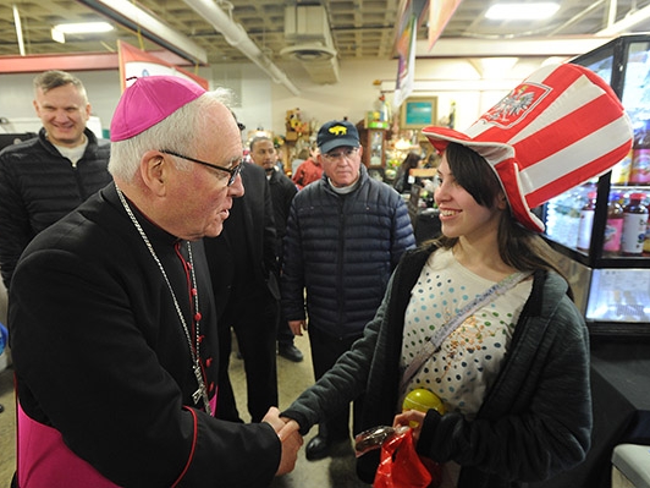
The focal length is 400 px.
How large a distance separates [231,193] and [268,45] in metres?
8.58

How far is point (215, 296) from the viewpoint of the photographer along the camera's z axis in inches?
78.3

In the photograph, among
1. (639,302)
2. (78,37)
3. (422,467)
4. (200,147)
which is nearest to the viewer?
(200,147)

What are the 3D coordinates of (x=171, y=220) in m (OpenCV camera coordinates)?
(-0.37, -0.06, 0.96)

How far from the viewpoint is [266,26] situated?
23.4ft

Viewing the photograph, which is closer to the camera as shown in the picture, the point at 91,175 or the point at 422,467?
the point at 422,467

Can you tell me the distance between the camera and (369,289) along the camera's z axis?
2260mm

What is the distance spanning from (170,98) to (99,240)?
13.7 inches

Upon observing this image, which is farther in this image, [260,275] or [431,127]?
[260,275]

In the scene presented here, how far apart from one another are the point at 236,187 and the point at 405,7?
3.35 meters

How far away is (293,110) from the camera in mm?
9770

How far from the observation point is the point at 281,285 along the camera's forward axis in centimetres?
248

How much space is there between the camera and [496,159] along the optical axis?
1062mm

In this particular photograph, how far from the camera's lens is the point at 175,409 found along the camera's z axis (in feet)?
2.85

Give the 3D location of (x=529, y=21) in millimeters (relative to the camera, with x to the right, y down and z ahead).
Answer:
(3561, -3875, 7018)

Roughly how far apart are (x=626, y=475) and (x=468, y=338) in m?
0.82

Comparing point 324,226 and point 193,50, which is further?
point 193,50

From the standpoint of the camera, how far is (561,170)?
1047 millimetres

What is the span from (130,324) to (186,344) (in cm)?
25

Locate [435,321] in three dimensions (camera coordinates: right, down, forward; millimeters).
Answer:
(331, 231, 1204)

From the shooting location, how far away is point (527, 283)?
113 centimetres

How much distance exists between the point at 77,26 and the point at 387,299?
25.8 ft

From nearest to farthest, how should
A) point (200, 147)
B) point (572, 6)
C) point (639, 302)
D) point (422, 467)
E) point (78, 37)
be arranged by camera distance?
point (200, 147), point (422, 467), point (639, 302), point (572, 6), point (78, 37)
